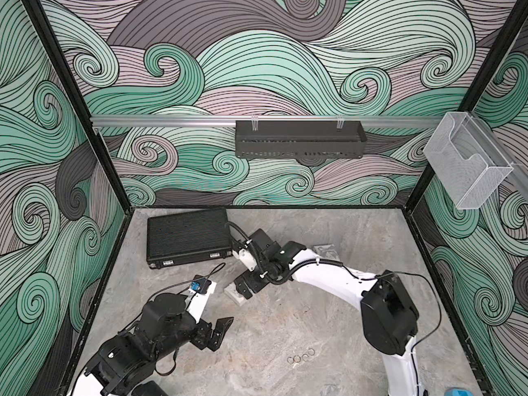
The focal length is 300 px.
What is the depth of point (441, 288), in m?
1.054
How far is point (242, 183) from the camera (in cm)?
120.0
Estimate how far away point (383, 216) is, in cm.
121.0
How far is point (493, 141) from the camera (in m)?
0.819
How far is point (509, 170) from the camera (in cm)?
74.9
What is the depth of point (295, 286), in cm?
99.7
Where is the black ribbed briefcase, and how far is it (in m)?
(173, 240), 1.050 m
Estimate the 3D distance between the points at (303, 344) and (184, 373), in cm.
34.7
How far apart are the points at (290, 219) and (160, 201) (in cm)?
56.0
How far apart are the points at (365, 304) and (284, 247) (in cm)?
23.7
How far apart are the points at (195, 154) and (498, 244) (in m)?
0.993
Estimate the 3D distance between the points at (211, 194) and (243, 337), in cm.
60.0
